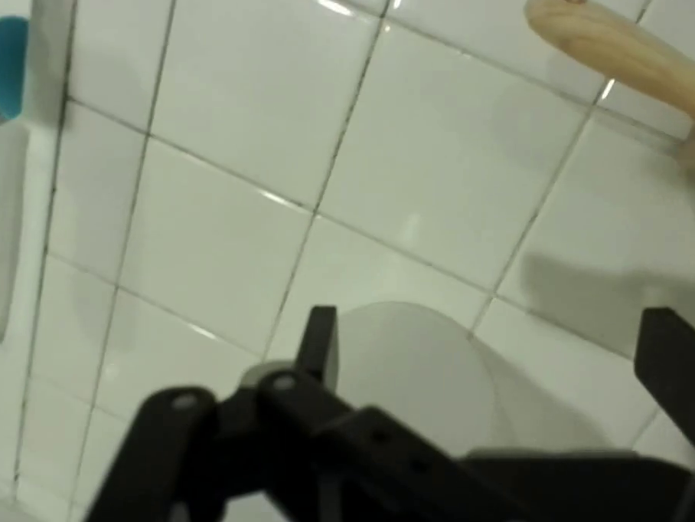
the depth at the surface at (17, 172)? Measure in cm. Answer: 37.7 centimeters
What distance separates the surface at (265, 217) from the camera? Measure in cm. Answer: 33.8 centimeters
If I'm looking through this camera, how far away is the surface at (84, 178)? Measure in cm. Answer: 36.6 centimeters
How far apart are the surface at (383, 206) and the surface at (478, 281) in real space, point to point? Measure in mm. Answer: 68 millimeters
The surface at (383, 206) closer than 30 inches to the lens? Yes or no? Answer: yes
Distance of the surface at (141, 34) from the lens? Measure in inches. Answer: 12.6 inches
